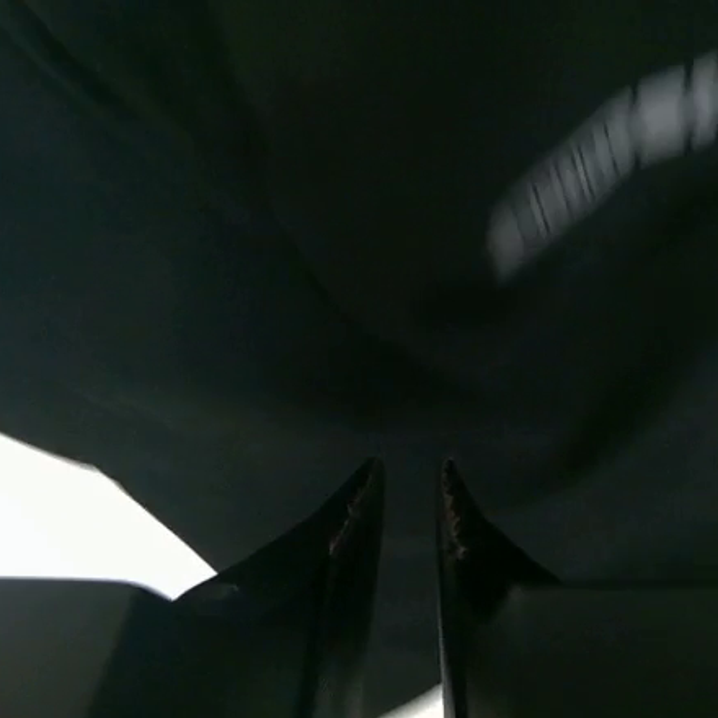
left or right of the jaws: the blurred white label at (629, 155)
Right

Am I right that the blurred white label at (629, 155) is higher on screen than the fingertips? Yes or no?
Yes

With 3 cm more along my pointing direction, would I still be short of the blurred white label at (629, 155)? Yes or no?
Yes

